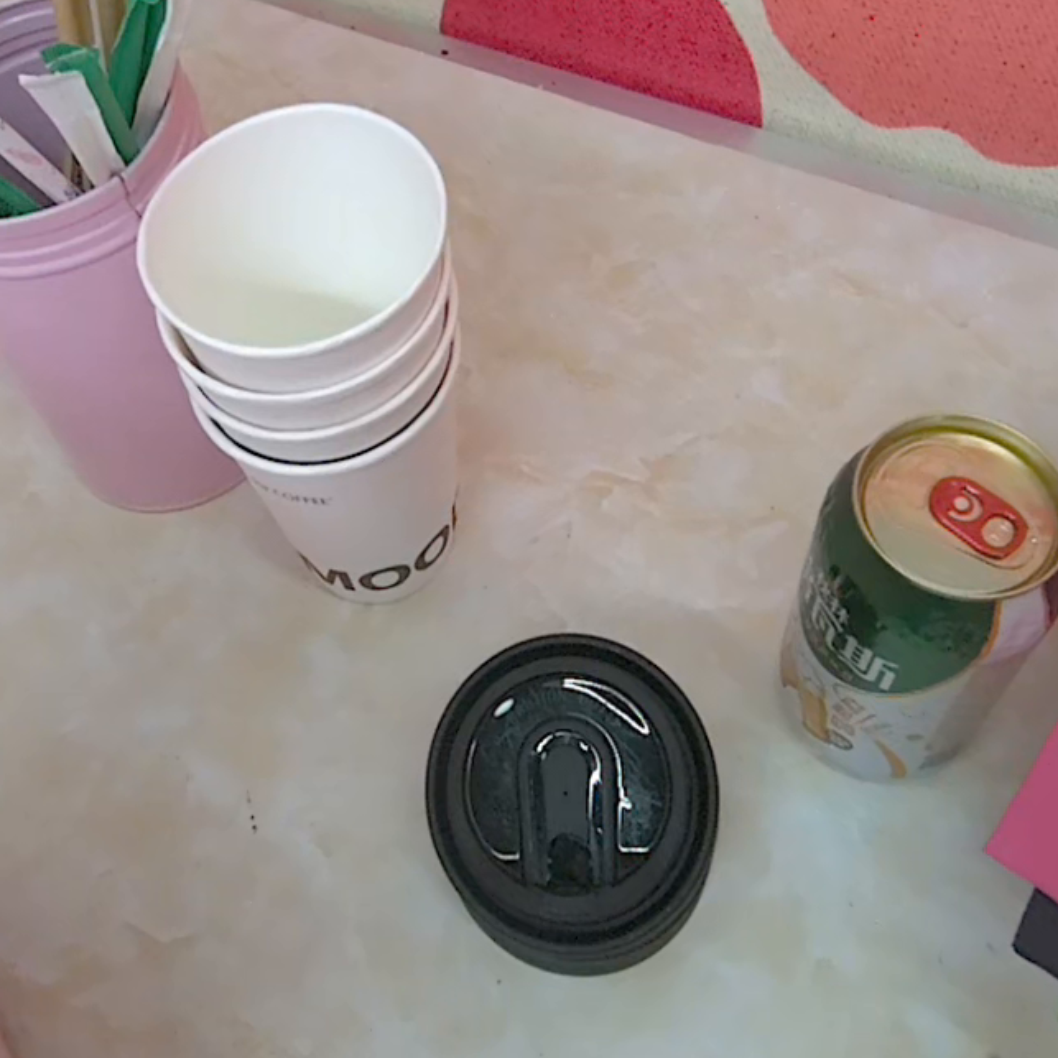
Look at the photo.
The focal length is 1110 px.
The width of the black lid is 8.5cm.
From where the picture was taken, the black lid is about 32.6cm away.
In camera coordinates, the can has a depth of 28.6cm.
